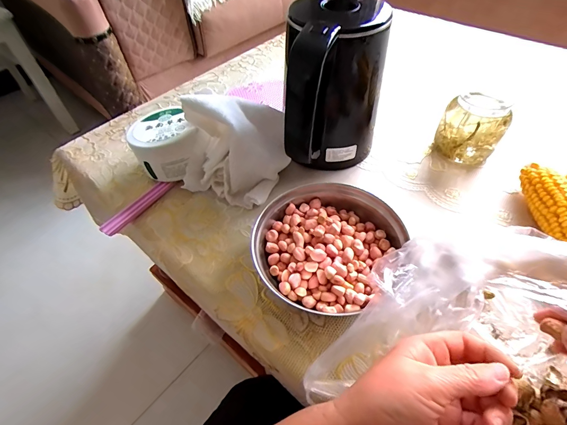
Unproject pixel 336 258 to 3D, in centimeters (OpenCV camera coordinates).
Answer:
(5.1, 4.4, 30.2)

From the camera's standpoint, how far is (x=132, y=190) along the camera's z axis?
425mm

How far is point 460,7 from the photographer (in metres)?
1.16

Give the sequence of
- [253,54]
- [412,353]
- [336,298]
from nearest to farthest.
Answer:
[412,353]
[336,298]
[253,54]

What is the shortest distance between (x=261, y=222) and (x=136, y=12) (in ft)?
3.14

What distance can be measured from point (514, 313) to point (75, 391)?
1145 millimetres

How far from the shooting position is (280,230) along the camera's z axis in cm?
32.6

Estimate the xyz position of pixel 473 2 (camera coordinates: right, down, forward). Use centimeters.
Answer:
(69.6, -77.0, 114.7)

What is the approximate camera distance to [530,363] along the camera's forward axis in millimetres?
259

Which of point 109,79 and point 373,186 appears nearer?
point 373,186

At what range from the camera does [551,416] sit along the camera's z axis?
0.704 ft

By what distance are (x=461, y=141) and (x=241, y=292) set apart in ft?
1.08

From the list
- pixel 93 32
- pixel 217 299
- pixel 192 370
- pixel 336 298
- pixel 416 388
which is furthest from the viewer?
pixel 93 32

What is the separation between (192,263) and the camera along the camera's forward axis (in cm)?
33.3

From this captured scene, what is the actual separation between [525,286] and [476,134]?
239 millimetres

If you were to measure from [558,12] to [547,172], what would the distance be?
1.16m

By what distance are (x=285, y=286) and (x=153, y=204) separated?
20.2 centimetres

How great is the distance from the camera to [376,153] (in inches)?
17.13

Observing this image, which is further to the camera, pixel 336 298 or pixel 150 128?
pixel 150 128

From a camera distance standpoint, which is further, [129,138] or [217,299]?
[129,138]

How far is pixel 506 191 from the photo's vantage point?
38.5 cm

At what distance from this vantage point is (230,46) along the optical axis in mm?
1211

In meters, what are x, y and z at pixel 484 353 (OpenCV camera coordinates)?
(0.142, 0.100, 0.222)
